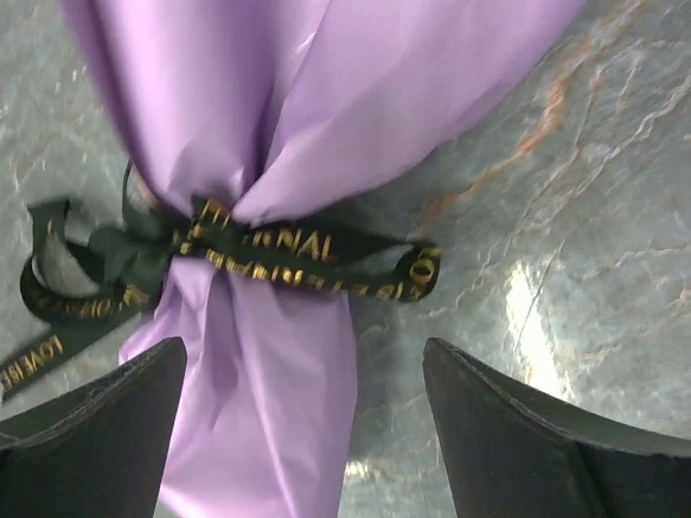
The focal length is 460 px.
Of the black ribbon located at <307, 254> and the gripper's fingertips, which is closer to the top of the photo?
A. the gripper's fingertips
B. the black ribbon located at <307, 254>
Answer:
B.
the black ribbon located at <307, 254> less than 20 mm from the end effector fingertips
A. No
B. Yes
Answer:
A.
